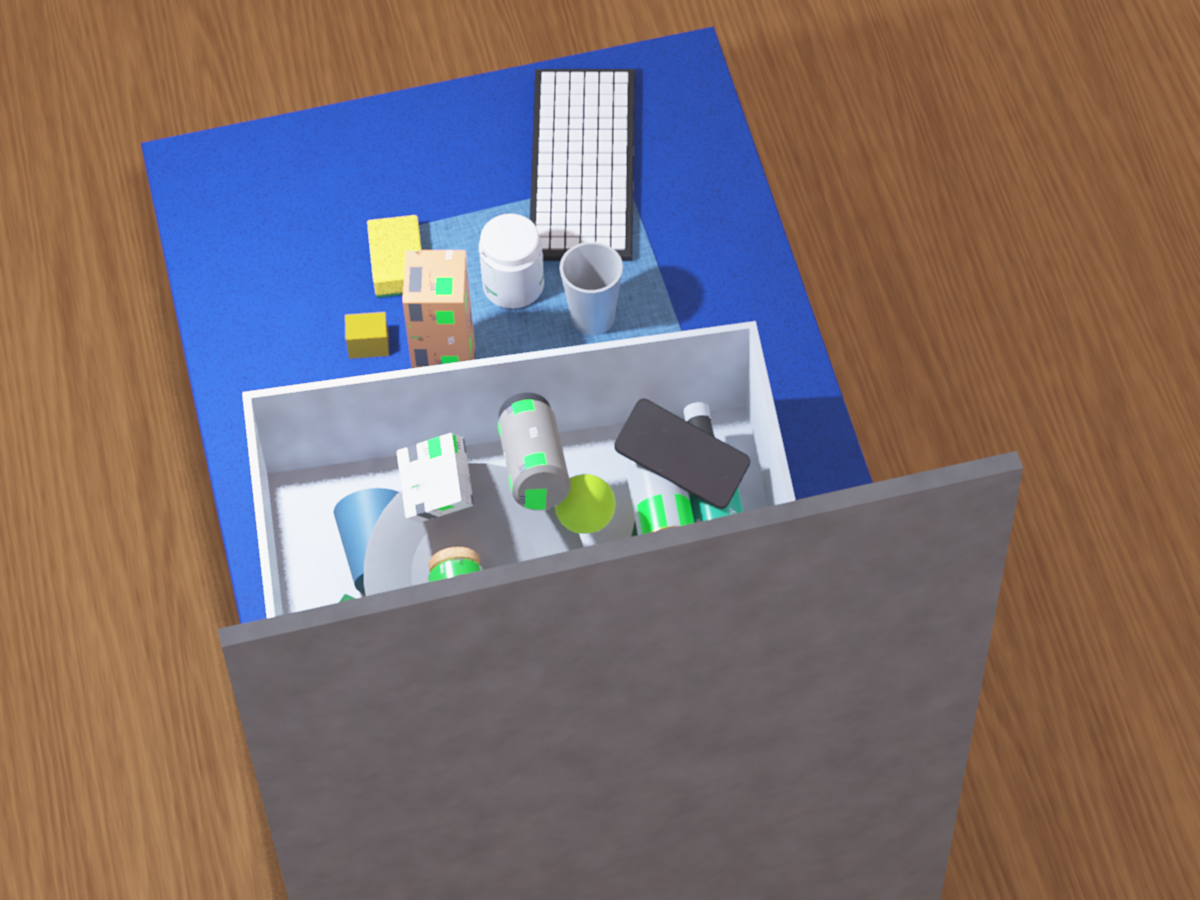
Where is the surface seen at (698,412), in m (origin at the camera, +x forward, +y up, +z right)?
(3.510, 0.044, 0.116)

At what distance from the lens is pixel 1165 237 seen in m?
4.637

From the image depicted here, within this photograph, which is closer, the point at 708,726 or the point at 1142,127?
the point at 708,726

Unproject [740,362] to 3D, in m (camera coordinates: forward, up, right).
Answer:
(3.517, 0.104, 0.166)

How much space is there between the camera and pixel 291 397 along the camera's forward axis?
11.262ft

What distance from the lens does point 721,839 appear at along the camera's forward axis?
3.425 m

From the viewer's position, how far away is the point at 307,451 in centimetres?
353.4

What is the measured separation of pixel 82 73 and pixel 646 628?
2.243 metres

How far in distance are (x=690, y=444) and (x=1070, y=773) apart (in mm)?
1014

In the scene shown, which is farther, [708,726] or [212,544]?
[212,544]

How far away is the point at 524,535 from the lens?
11.218 ft

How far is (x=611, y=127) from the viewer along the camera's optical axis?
3812 mm

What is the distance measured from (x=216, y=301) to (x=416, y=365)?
1.012ft

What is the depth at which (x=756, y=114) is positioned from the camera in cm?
478.3

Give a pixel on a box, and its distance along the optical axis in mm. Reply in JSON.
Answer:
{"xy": [435, 478], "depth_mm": 3366}

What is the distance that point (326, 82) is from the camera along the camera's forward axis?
4835 mm

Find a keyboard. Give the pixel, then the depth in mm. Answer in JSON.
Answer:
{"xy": [583, 159], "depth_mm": 3789}

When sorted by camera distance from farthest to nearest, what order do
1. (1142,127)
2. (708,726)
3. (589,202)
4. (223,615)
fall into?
1. (1142,127)
2. (223,615)
3. (589,202)
4. (708,726)

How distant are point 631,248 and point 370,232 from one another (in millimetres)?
326
